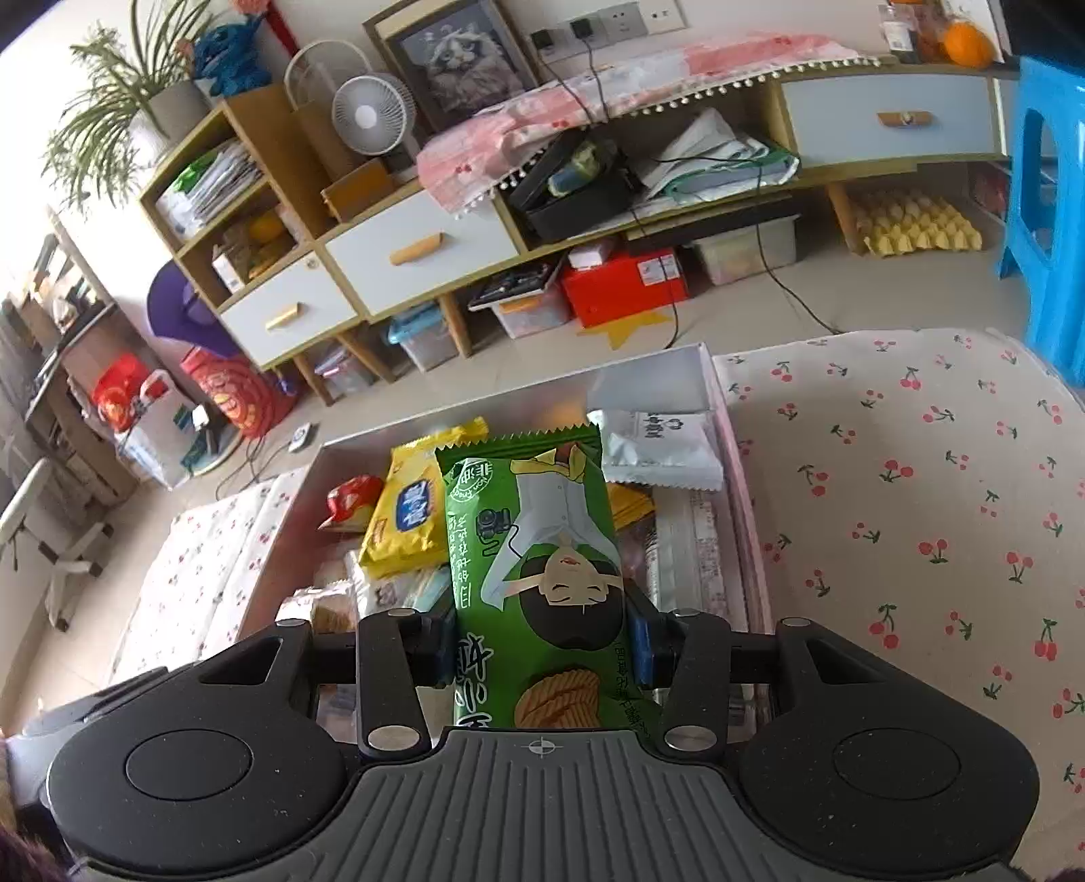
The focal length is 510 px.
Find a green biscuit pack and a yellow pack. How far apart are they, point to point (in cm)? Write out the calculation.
Green biscuit pack: pixel (533, 555), depth: about 11.5 cm
Yellow pack: pixel (405, 537), depth: about 22.7 cm
Gap in the image plane: about 6.3 cm
Depth gap = 22.7 - 11.5 = 11.2 cm
Distance = sqrt(gap in the image plane^2 + depth gap^2) = sqrt(6.3^2 + 11.2^2) = 12.9 cm
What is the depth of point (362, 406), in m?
1.208
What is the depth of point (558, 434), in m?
0.137
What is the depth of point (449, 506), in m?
0.131
